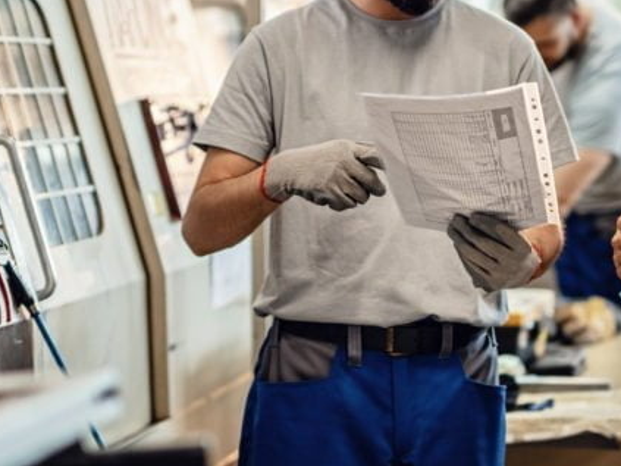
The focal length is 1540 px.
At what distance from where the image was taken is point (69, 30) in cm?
362

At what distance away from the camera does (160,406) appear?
366 cm

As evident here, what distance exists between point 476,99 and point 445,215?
9.1 inches

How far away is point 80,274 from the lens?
326 cm

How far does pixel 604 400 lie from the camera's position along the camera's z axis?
12.0 feet

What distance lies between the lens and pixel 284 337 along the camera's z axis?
94.0 inches

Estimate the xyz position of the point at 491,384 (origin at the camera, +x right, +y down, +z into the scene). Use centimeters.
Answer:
(28, 23, 238)

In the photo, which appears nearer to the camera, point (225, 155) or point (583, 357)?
point (225, 155)

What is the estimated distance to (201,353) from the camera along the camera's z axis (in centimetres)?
392

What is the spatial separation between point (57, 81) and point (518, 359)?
4.64 ft

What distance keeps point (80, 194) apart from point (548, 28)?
2.03m

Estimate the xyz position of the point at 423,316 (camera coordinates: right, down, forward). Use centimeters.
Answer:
(17, 12, 231)

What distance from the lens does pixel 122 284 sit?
346 centimetres

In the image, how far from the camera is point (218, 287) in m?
4.04

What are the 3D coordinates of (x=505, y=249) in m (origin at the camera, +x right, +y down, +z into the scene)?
(0.28, 0.02, 2.20)

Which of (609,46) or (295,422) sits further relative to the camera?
(609,46)

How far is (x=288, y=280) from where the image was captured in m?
2.37

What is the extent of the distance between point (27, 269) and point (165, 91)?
1182mm

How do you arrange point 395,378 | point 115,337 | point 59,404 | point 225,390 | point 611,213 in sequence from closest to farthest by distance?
1. point 59,404
2. point 395,378
3. point 115,337
4. point 225,390
5. point 611,213

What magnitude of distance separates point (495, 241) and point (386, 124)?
233 mm

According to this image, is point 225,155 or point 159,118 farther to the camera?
point 159,118

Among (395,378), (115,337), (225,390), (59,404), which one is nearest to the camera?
(59,404)

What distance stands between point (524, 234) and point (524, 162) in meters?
0.27
